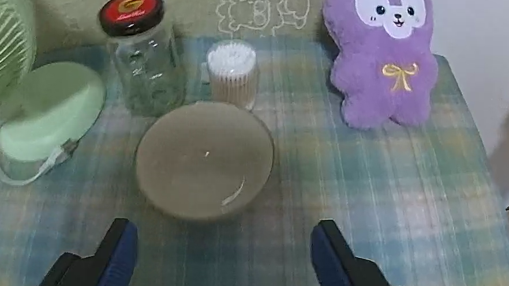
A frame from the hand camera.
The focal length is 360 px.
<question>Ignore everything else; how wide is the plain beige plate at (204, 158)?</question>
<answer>12.4 cm</answer>
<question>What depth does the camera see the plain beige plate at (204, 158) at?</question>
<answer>34.0 cm</answer>
